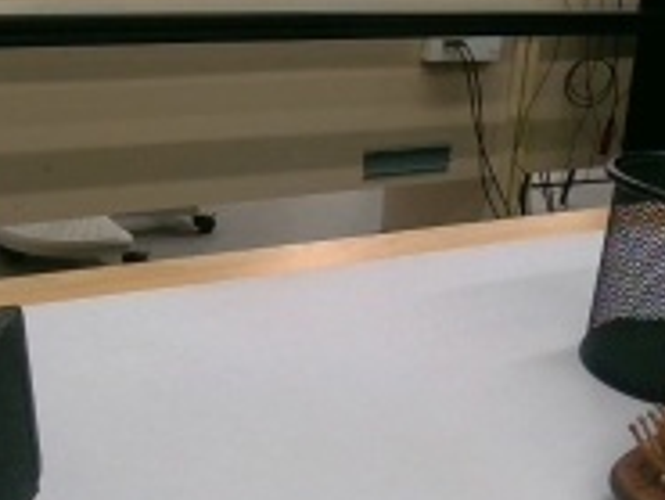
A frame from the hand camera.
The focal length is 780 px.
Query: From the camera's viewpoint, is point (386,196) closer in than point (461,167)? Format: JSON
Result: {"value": false}
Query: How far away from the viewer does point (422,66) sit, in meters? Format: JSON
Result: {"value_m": 1.64}
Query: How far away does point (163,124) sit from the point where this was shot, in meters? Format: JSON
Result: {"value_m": 1.48}
